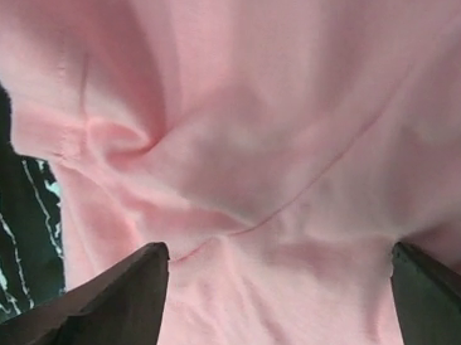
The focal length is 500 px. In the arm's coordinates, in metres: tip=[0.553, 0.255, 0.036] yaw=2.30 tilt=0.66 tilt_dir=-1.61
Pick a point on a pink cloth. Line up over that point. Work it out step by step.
Pink cloth: pixel (284, 77)
Going straight down, the gripper lands at: (288, 239)
Offset right in the picture ≈ 0.000 m
Offset up in the picture ≈ 0.051 m
Picture right, in the arm's axes = (cos(yaw), sin(yaw)) = (cos(2.30), sin(2.30)) = (-0.666, 0.746)
Picture up, in the arm's axes = (-sin(yaw), cos(yaw)) = (-0.746, -0.666)
Move = offset right · picture right + offset up · picture up = 0.000 · (-0.666, 0.746) + 0.051 · (-0.746, -0.666) = (-0.038, -0.034) m
Target = tip + move = (0.553, 0.255) + (-0.038, -0.034) = (0.515, 0.221) m
Length of the move = √((-0.038)² + (-0.034)²) = 0.051 m
Lined up before moving (within 0.02 m)? 0.051 ≥ 0.02, so no
